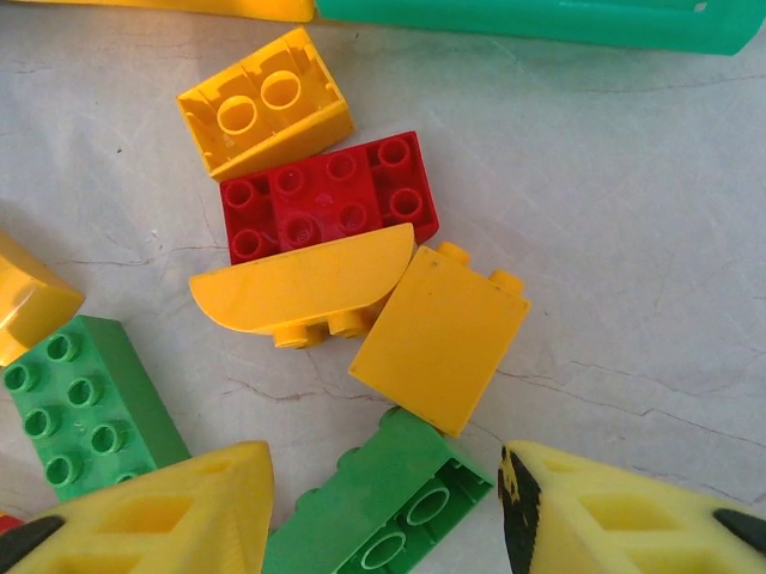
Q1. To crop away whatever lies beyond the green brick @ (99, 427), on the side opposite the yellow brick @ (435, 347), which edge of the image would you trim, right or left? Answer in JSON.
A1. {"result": "left"}

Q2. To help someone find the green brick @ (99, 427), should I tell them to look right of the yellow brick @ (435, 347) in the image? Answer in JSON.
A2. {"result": "no"}

